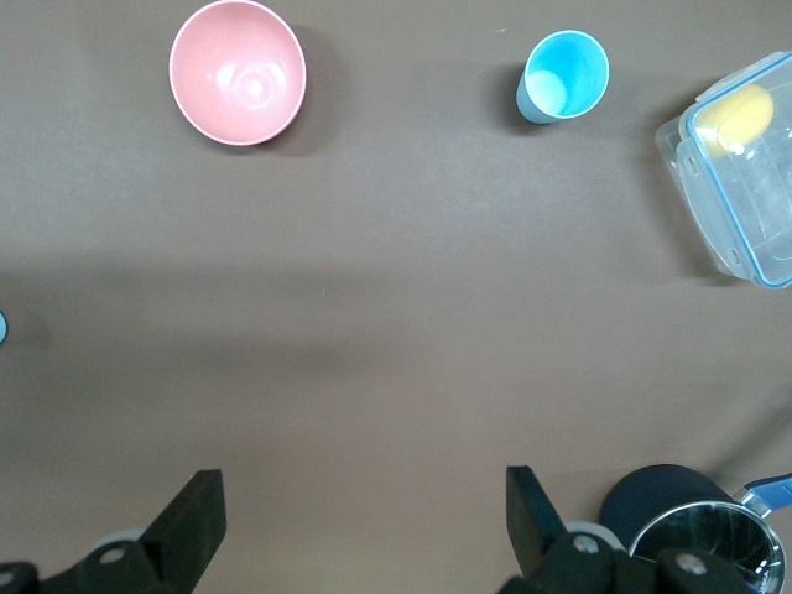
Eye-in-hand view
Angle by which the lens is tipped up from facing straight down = 10°
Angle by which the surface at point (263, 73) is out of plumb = 81°
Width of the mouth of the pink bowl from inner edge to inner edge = 12.4 cm
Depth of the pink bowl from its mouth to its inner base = 3.7 cm
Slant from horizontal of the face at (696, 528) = 8°
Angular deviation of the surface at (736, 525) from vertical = 61°
